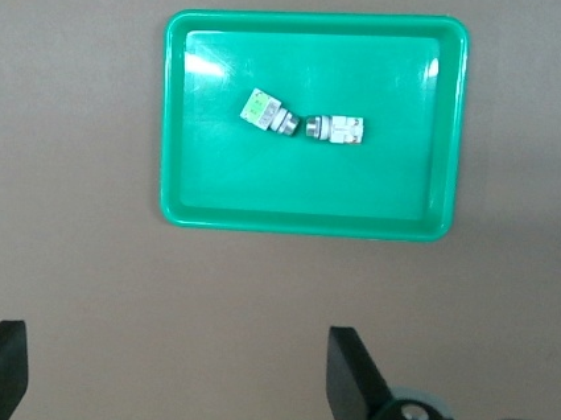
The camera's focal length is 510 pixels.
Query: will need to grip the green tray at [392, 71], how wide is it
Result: about 13.2 inches
